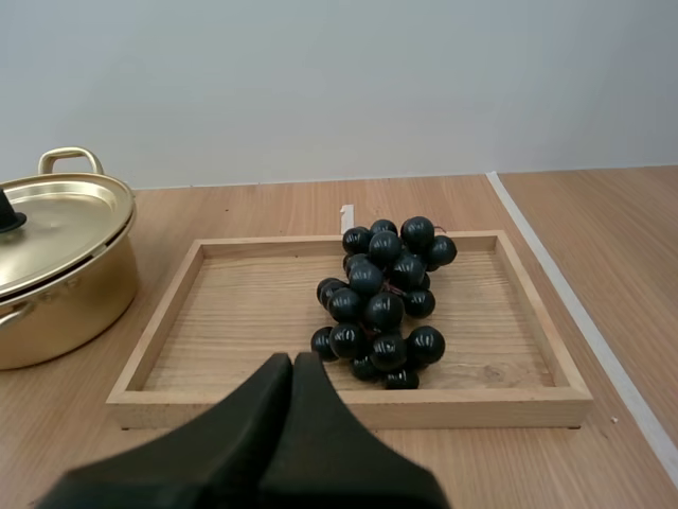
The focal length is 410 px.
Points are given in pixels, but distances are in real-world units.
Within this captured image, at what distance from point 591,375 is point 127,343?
0.31m

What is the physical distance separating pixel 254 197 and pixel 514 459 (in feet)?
1.16

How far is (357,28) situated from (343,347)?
310 millimetres

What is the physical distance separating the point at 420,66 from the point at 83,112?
358 mm

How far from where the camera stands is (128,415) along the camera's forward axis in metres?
0.23

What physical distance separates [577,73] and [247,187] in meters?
0.37

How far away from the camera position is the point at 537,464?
0.21m

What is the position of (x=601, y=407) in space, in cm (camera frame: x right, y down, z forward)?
(14.6, 8.4, 22.9)

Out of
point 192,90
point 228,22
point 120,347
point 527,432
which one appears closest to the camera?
point 527,432

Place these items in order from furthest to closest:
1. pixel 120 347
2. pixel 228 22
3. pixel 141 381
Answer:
pixel 228 22
pixel 120 347
pixel 141 381

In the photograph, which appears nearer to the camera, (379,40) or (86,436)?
(86,436)

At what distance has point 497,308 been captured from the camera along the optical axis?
0.29 metres

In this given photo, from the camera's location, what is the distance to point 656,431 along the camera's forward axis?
21.7 centimetres

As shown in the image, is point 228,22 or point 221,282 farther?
point 228,22

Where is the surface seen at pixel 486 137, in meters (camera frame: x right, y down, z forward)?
(0.158, -0.132, 0.446)

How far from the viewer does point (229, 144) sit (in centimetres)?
45.6

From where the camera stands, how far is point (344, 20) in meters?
0.38

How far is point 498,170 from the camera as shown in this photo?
469mm

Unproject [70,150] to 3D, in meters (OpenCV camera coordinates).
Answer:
(-0.235, -0.094, 0.352)

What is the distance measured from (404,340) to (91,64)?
413 mm

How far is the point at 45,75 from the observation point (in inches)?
16.24

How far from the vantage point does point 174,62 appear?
1.322ft

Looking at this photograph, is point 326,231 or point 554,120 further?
point 554,120
